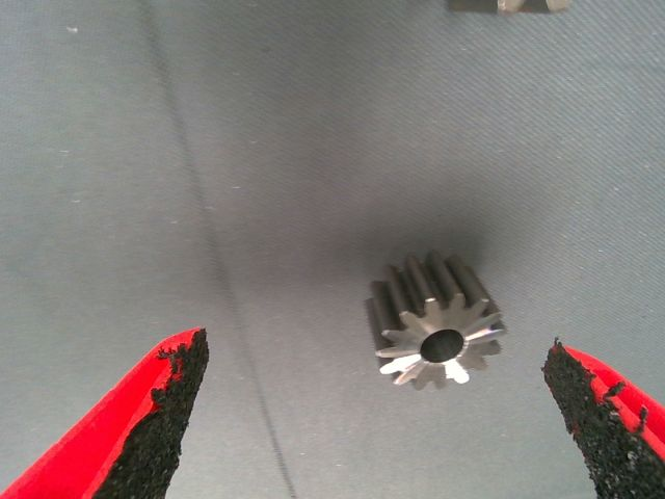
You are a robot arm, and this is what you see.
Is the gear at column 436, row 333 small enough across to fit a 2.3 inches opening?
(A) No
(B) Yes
B
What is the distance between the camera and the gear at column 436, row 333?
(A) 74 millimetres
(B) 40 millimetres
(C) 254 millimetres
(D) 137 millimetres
D
